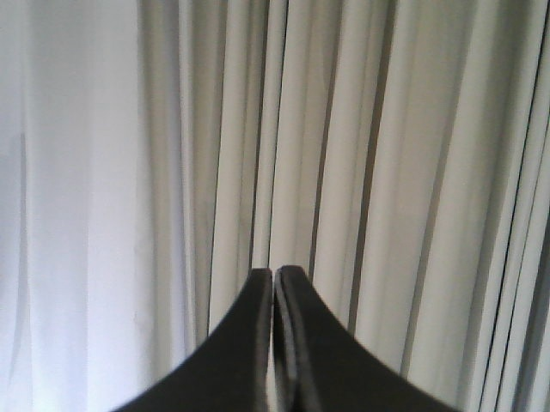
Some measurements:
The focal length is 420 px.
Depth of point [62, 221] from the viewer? 911 mm
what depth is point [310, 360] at 72 mm
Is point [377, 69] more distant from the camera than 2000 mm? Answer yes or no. No
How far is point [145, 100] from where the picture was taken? 871 mm
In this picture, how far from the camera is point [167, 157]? 919 mm
